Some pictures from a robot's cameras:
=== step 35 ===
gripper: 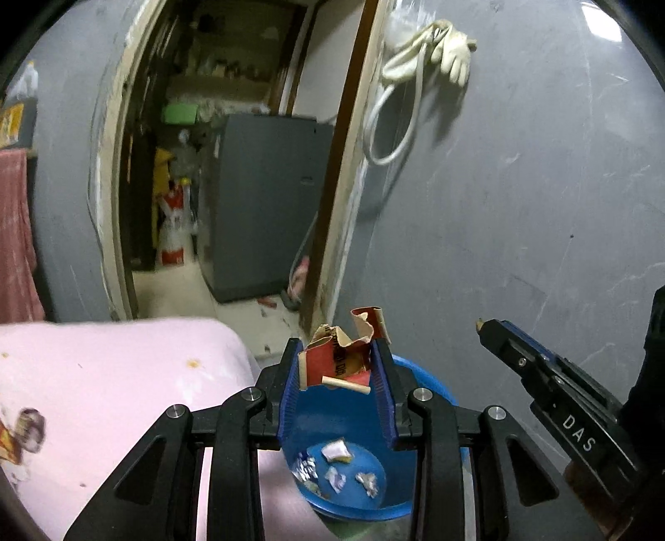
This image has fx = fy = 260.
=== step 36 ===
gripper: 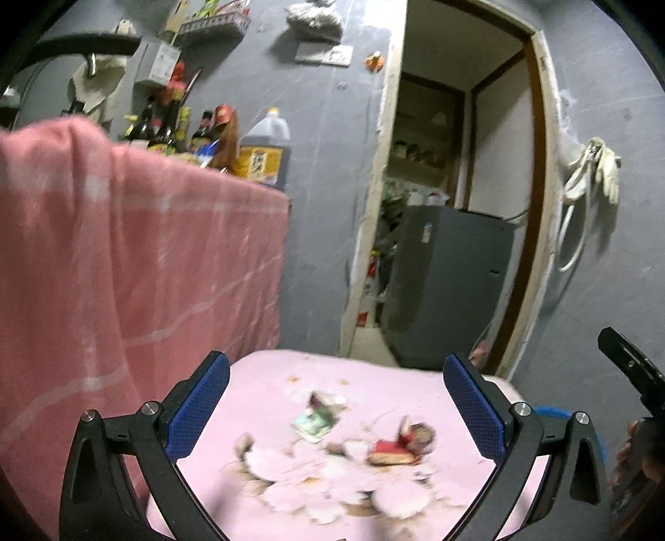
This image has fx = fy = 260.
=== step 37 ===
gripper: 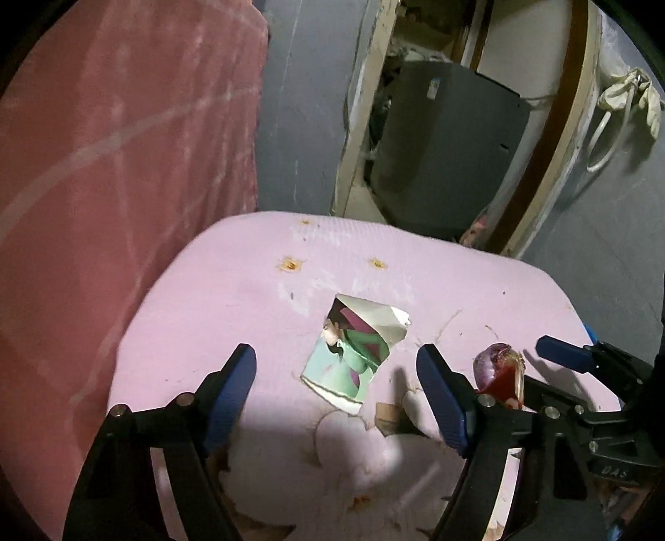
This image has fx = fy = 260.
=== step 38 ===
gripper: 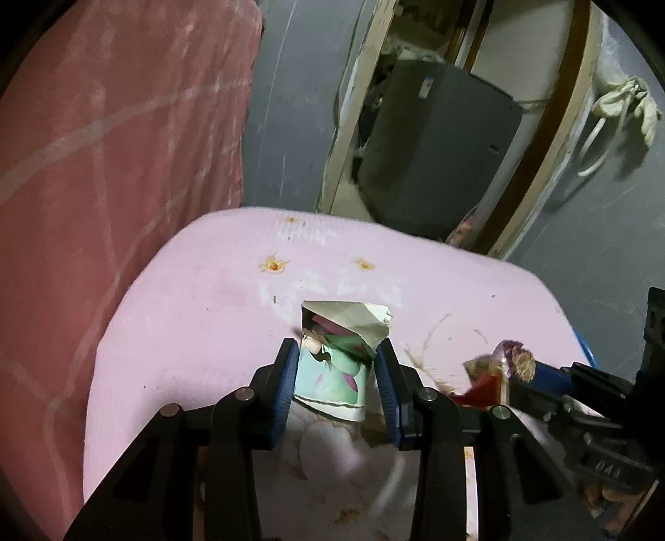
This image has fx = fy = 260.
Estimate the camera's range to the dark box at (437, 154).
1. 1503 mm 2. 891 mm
2
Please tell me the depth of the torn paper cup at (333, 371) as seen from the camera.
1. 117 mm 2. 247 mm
1
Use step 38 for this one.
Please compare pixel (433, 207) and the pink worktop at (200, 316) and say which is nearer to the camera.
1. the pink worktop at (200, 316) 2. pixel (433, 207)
1
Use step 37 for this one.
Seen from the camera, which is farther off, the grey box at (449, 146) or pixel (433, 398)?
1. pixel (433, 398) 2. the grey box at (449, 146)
2
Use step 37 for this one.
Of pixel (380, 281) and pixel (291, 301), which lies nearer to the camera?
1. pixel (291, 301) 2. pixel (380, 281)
1
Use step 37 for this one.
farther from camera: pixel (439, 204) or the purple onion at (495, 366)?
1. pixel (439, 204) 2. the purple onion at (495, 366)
1
